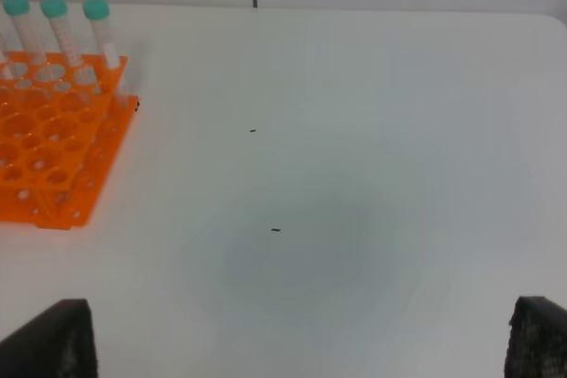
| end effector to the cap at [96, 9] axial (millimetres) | 401 |
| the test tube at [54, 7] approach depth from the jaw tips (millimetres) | 404 |
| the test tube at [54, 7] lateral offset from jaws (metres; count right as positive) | -0.193 |
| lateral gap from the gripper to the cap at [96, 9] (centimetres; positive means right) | -15.7 |
